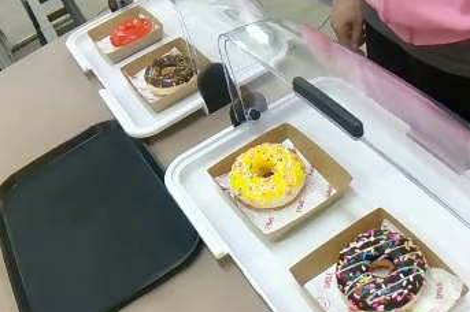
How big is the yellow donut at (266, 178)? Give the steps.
Actual size ≈ 9.2 cm
Opposite edges: (230, 176), (304, 176)
Size in pixels = 304 - 230 = 74 px
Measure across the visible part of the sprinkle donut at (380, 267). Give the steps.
Actual size ≈ 9.1 cm
Opposite edges: (336, 273), (425, 273)
Size in pixels = 425 - 336 = 89 px
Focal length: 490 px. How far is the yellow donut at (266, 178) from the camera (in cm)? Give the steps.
Depth = focal length * actual size / size in pixels = 490 * 9.2 / 74 = 60.9 cm
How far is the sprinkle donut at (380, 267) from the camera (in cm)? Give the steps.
Depth = focal length * actual size / size in pixels = 490 * 9.1 / 89 = 50.1 cm
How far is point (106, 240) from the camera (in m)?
0.64
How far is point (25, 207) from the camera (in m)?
0.73
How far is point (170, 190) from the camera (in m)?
0.64
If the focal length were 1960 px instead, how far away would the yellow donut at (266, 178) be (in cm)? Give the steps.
Depth = focal length * actual size / size in pixels = 1960 * 9.2 / 74 = 243.7 cm
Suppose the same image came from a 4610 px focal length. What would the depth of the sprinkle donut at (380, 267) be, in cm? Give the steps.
Depth = focal length * actual size / size in pixels = 4610 * 9.1 / 89 = 471.4 cm
